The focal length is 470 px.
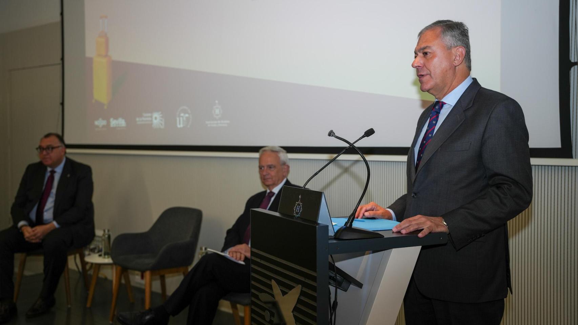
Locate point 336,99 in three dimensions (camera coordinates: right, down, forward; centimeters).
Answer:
(33, -43, 320)

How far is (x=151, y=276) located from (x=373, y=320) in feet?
8.06

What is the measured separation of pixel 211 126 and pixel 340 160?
126 cm

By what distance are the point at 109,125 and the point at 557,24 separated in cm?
406

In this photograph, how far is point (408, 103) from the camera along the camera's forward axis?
9.50ft

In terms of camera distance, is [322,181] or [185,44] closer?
[322,181]

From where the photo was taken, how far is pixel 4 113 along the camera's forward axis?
6.10 m

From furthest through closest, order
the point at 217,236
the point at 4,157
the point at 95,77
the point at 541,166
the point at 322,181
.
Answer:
the point at 4,157 > the point at 95,77 > the point at 217,236 > the point at 322,181 > the point at 541,166

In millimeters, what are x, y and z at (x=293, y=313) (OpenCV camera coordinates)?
(15, 465, 1438)

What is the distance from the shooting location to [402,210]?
1959mm

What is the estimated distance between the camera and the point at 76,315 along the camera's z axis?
12.6 ft

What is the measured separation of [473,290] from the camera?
1621mm

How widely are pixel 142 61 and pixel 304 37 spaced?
6.26 feet

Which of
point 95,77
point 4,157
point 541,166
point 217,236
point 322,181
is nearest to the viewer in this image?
point 541,166

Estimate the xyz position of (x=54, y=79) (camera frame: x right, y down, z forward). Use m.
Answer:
(-2.73, -0.97, 5.46)

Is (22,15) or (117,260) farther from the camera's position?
(22,15)

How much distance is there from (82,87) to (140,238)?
208 cm

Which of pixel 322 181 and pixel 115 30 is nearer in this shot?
pixel 322 181

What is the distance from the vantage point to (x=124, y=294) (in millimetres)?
4449

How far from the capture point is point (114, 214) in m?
4.94

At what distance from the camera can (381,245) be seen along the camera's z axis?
136cm

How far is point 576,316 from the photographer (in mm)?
2451

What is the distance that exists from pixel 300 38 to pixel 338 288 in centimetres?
223
